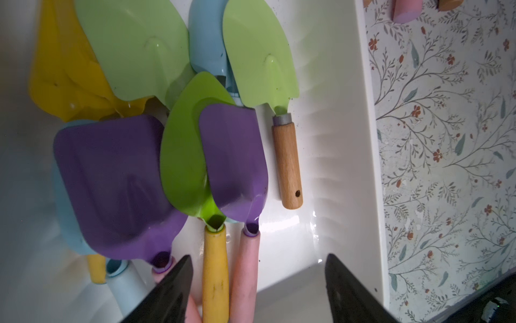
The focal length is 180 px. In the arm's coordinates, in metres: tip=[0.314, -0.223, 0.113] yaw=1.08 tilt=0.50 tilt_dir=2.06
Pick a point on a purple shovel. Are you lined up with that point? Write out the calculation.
Purple shovel: pixel (235, 162)
Where the gripper would land: (240, 227)
Gap right in the image ≈ -0.004 m
Gap up in the image ≈ 0.048 m
Image right, in the arm's axes = (cos(yaw), sin(yaw)) = (cos(1.08), sin(1.08)) = (0.471, 0.882)
Image up, in the arm's axes = (-sin(yaw), cos(yaw)) = (-0.882, 0.471)
Move = gap right * image right + gap up * image up = -0.004 * (0.471, 0.882) + 0.048 * (-0.882, 0.471) = (-0.044, 0.019) m
New position = tip + move = (0.314, -0.223) + (-0.044, 0.019) = (0.270, -0.204) m
Length of the move = sqrt((-0.044)^2 + 0.019^2) = 0.048 m
Lined up (within 0.02 m)? 0.048 >= 0.02, so no
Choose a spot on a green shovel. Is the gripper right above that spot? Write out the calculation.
Green shovel: pixel (184, 145)
Where the gripper would land: (240, 227)
Gap right in the image ≈ -0.039 m
Gap up in the image ≈ 0.060 m
Image right, in the arm's axes = (cos(yaw), sin(yaw)) = (cos(1.08), sin(1.08)) = (0.471, 0.882)
Image up, in the arm's axes = (-sin(yaw), cos(yaw)) = (-0.882, 0.471)
Move = gap right * image right + gap up * image up = -0.039 * (0.471, 0.882) + 0.060 * (-0.882, 0.471) = (-0.071, -0.006) m
New position = tip + move = (0.314, -0.223) + (-0.071, -0.006) = (0.243, -0.229) m
Length of the move = sqrt((-0.071)^2 + (-0.006)^2) = 0.071 m
Lined up (within 0.02 m)? 0.071 >= 0.02, so no
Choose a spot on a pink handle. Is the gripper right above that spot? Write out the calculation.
Pink handle: pixel (247, 266)
Where the gripper would land: (240, 227)
Gap right in the image ≈ 0.008 m
Gap up in the image ≈ -0.036 m
Image right, in the arm's axes = (cos(yaw), sin(yaw)) = (cos(1.08), sin(1.08)) = (0.471, 0.882)
Image up, in the arm's axes = (-sin(yaw), cos(yaw)) = (-0.882, 0.471)
Move = gap right * image right + gap up * image up = 0.008 * (0.471, 0.882) + (-0.036) * (-0.882, 0.471) = (0.036, -0.010) m
New position = tip + move = (0.314, -0.223) + (0.036, -0.010) = (0.350, -0.233) m
Length of the move = sqrt(0.036^2 + (-0.010)^2) = 0.037 m
Lined up (within 0.02 m)? 0.037 >= 0.02, so no
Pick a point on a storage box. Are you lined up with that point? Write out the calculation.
Storage box: pixel (335, 140)
Where the gripper would land: (240, 227)
Gap right in the image ≈ 0.090 m
Gap up in the image ≈ 0.064 m
Image right, in the arm's axes = (cos(yaw), sin(yaw)) = (cos(1.08), sin(1.08)) = (0.471, 0.882)
Image up, in the arm's axes = (-sin(yaw), cos(yaw)) = (-0.882, 0.471)
Move = gap right * image right + gap up * image up = 0.090 * (0.471, 0.882) + 0.064 * (-0.882, 0.471) = (-0.014, 0.110) m
New position = tip + move = (0.314, -0.223) + (-0.014, 0.110) = (0.300, -0.113) m
Length of the move = sqrt((-0.014)^2 + 0.110^2) = 0.111 m
Lined up (within 0.02 m)? 0.111 >= 0.02, so no
